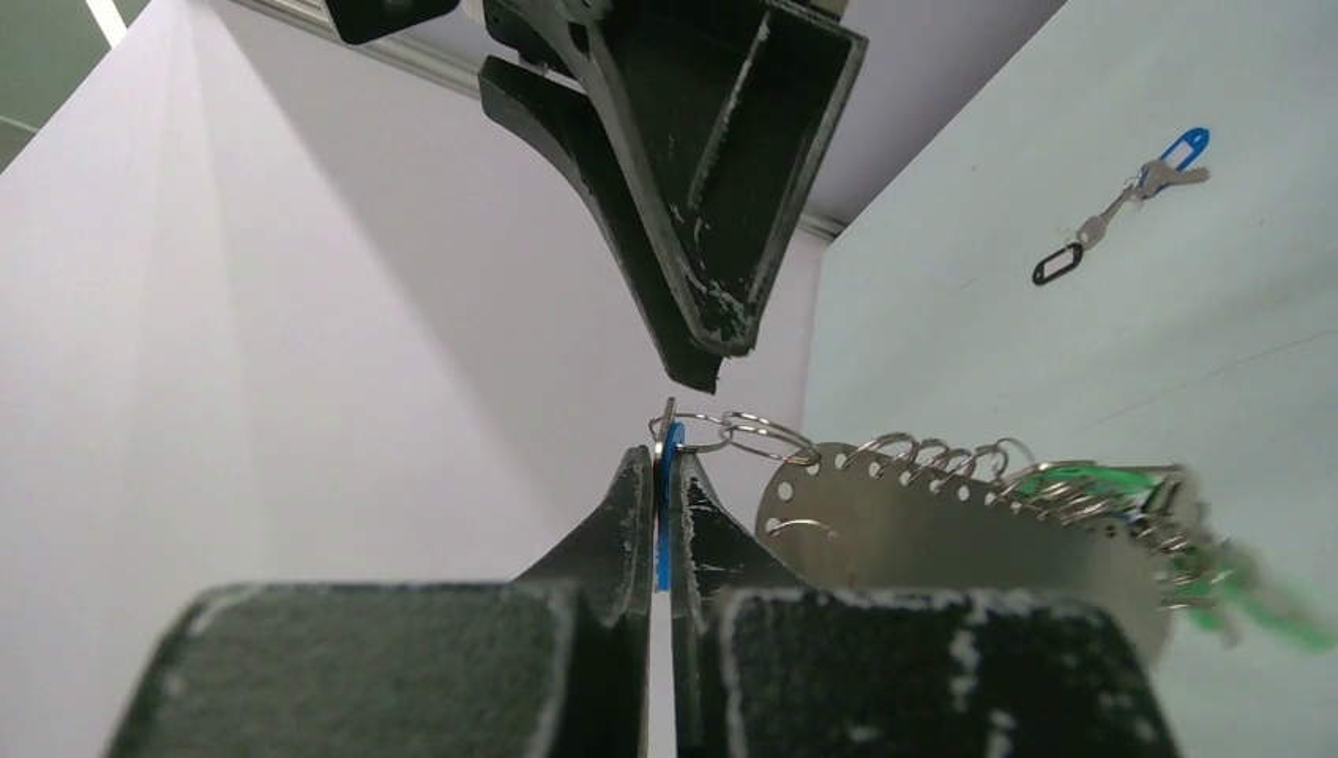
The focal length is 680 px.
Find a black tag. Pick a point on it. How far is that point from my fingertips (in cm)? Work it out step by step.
Where the fingertips would meet: at (666, 467), depth ≈ 14.9 cm
Black tag: at (1061, 261), depth ≈ 52.6 cm
Forward = object depth - fingertip depth = 52.6 - 14.9 = 37.7 cm
Right of the fingertips ≈ 30.4 cm
Down from the fingertips ≈ -11.1 cm
Total distance = √(forward² + right² + down²) = √(37.7² + 30.4² + (-11.1)²) = 49.7 cm
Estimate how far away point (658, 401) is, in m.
0.845
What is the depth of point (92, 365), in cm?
64.2
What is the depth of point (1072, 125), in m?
0.565
